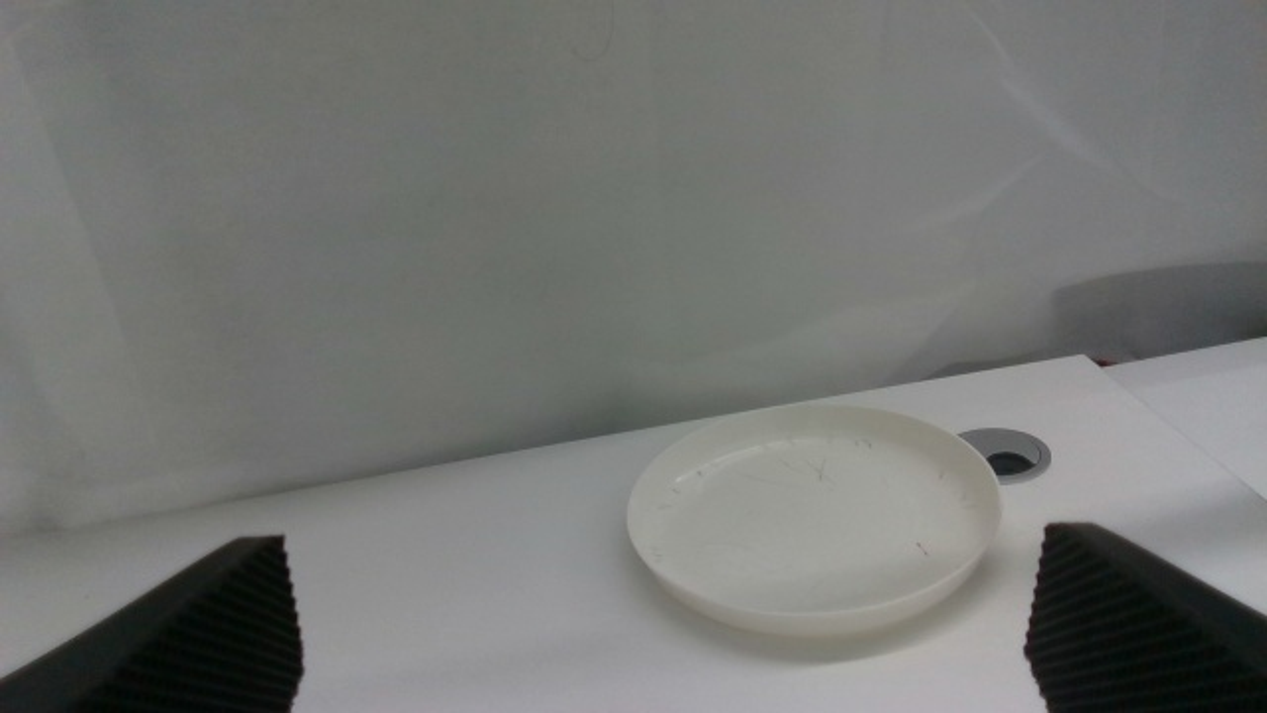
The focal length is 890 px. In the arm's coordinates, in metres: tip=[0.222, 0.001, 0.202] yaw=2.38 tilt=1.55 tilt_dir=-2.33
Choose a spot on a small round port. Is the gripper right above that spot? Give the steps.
Small round port: at (1010, 454)
Going straight down, the gripper lands: below the image
Offset right in the image ~ 0.174 m
Offset up in the image ~ 0.336 m
Image right, in the arm's axes = (cos(yaw), sin(yaw)) = (cos(2.38), sin(2.38)) = (-0.724, 0.690)
Image up, in the arm's axes = (-sin(yaw), cos(yaw)) = (-0.690, -0.724)
Move = offset right * image right + offset up * image up = 0.174 * (-0.724, 0.690) + 0.336 * (-0.690, -0.724) = (-0.358, -0.123) m
New position = tip + move = (0.222, 0.001) + (-0.358, -0.123) = (-0.136, -0.122) m
Distance to move = sqrt((-0.358)**2 + (-0.123)**2) = 0.379 m
Lined up (within 0.02 m)? 0.379 >= 0.02, so no
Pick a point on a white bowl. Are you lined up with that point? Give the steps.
White bowl: at (812, 509)
Going straight down, the gripper lands: below the image
Offset right in the image ~ 0.062 m
Offset up in the image ~ 0.303 m
Image right, in the arm's axes = (cos(yaw), sin(yaw)) = (cos(2.38), sin(2.38)) = (-0.724, 0.690)
Image up, in the arm's axes = (-sin(yaw), cos(yaw)) = (-0.690, -0.724)
Move = offset right * image right + offset up * image up = 0.062 * (-0.724, 0.690) + 0.303 * (-0.690, -0.724) = (-0.254, -0.177) m
New position = tip + move = (0.222, 0.001) + (-0.254, -0.177) = (-0.032, -0.176) m
Distance to move = sqrt((-0.254)**2 + (-0.177)**2) = 0.310 m
Lined up (within 0.02 m)? 0.310 >= 0.02, so no
